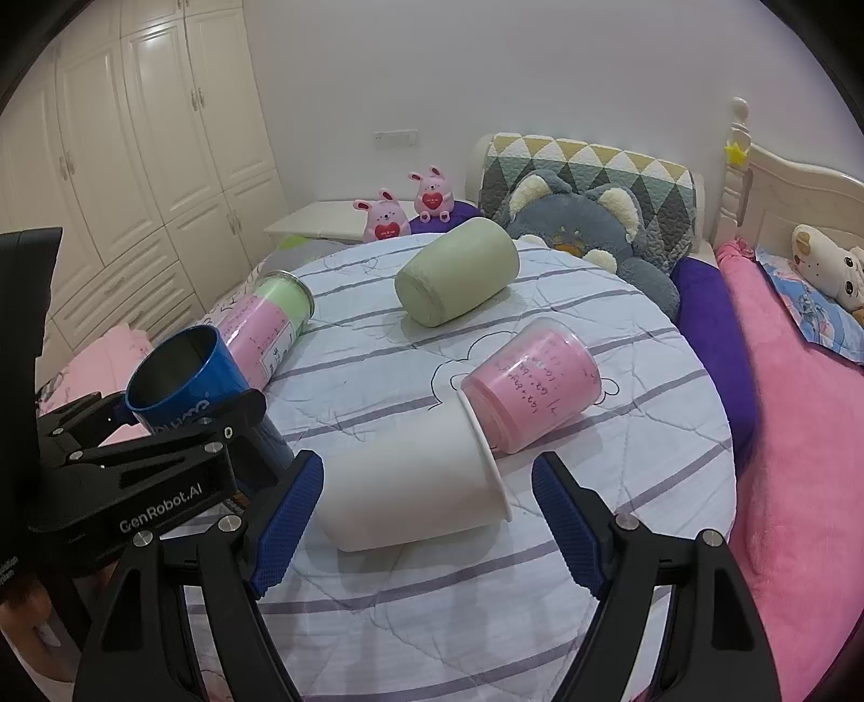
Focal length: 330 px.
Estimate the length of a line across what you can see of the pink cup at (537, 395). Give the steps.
Real span ≈ 5.8 cm
Edges: (505, 345), (557, 426)
Apparent span = √((557 − 505)² + (426 − 345)²) = 96 px
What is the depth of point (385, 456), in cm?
14.7
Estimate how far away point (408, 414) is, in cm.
23.9
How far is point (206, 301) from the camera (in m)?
1.615
